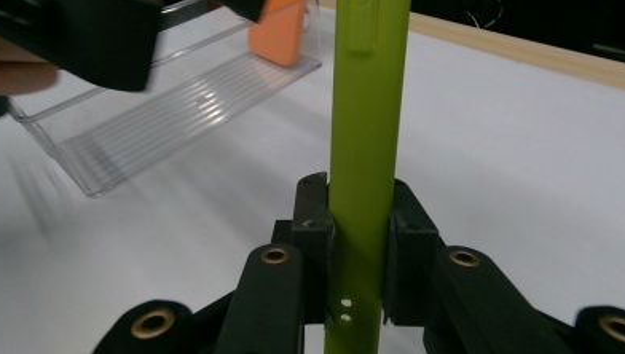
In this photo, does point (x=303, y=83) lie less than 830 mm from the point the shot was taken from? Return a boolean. True
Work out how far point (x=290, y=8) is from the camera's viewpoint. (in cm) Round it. 33 cm.
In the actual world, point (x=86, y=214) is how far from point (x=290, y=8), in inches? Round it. 10 in.
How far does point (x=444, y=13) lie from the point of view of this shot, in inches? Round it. 49 in.
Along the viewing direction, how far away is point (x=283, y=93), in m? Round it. 0.34 m.
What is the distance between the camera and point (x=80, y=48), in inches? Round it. 3 in.
